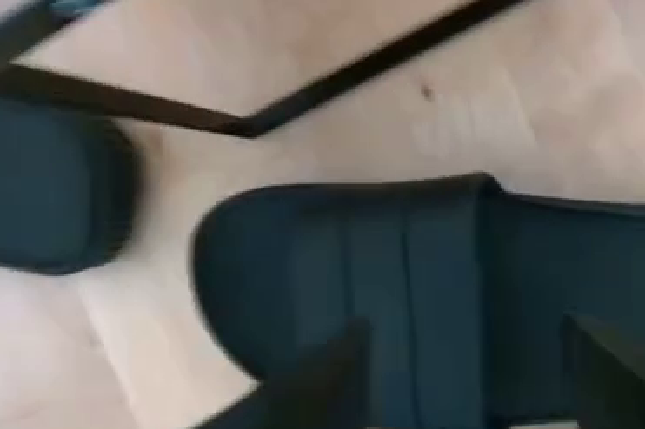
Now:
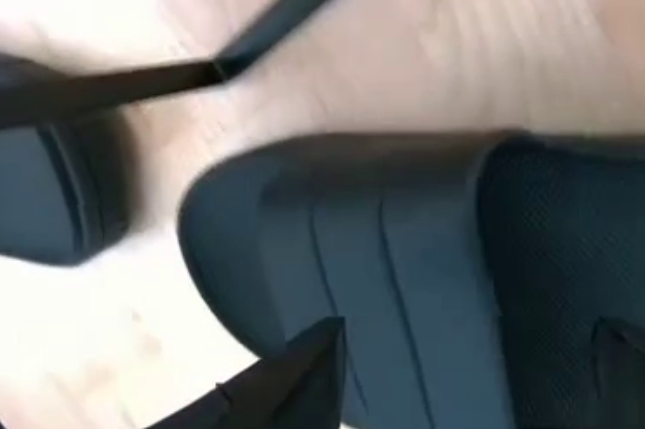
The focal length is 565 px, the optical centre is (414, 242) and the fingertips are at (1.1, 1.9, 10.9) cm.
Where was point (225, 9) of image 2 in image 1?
[265, 87]
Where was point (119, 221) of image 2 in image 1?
[116, 241]
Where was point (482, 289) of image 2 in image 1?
[479, 293]
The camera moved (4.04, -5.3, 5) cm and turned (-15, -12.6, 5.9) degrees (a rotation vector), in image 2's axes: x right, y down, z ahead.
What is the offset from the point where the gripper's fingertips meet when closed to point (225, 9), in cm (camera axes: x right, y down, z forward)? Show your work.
Match in image 1: (265, 87)
Lens distortion: small
With the camera's turn undone = (265, 87) rotated by (15, 12.6, -5.9) degrees = (360, -67)
Parallax in x = 360 - 225 = 135 px
Pixels from centre = 360 - 414 = -54 px
Depth = (focal length × move right - pixels from centre × move ahead) / parallax = (565 × 4.04 - (-54) × 5) / 135 = (2282.6 - (-270)) / 135 = 2552.6 / 135 = 18.9 cm
Right of the camera = (x - centre x) × depth / focal length = (225 - 414) × 18.9 / 565 = -6.3 cm
Down from the camera = (y - centre y) × depth / focal length = (9 - 242) × 18.9 / 565 = -7.8 cm
From the fingertips = (right, down, depth) - fingertips = (-6.3, -7.8, 18.9) - (1.1, 1.9, 10.9) = (-7.4, -9.7, 8.0) cm
Would the fingertips close on that exact spot? no
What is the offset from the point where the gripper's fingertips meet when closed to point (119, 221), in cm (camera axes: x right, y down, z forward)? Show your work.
Match in image 1: (116, 241)
Lens distortion: small
With the camera's turn undone = (116, 241) rotated by (15, 12.6, -5.9) degrees = (249, 119)
Parallax in x = 249 - 119 = 130 px
Pixels from centre = 249 - 414 = -165 px
Depth = (focal length × move right - pixels from centre × move ahead) / parallax = (565 × 4.04 - (-165) × 5) / 130 = (2282.6 - (-825)) / 130 = 3107.6 / 130 = 23.9 cm
Right of the camera = (x - centre x) × depth / focal length = (119 - 414) × 23.9 / 565 = -12.5 cm
Down from the camera = (y - centre y) × depth / focal length = (221 - 242) × 23.9 / 565 = -0.9 cm
From the fingertips = (right, down, depth) - fingertips = (-12.5, -0.9, 23.9) - (1.1, 1.9, 10.9) = (-13.6, -2.8, 13.0) cm
Would the fingertips close on that exact spot? no
